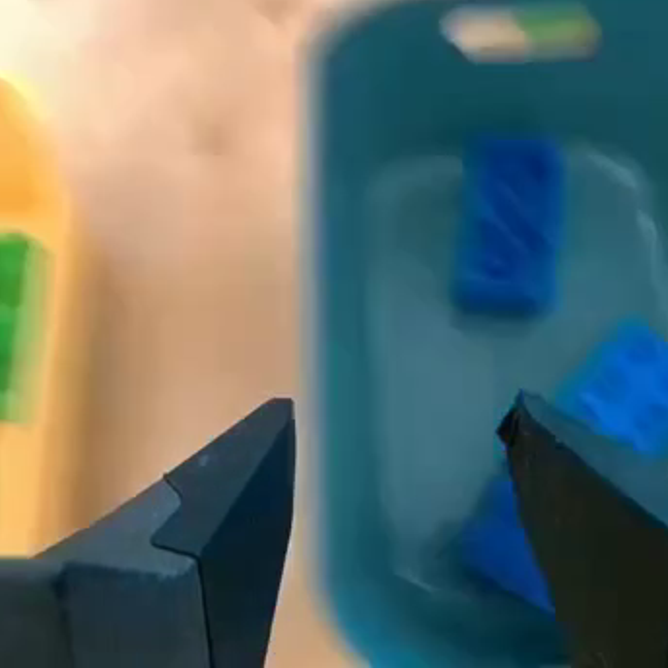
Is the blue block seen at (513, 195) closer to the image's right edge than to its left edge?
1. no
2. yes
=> 2
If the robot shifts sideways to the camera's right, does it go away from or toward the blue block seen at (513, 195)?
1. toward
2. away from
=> 1
